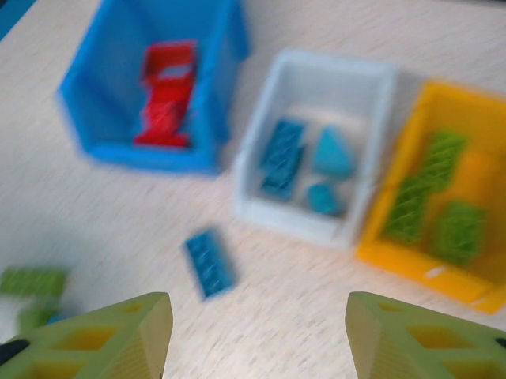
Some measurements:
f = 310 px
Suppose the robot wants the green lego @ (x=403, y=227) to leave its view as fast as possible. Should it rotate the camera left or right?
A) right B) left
B)
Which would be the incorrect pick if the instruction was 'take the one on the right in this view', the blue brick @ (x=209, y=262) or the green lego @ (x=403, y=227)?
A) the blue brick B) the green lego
A)
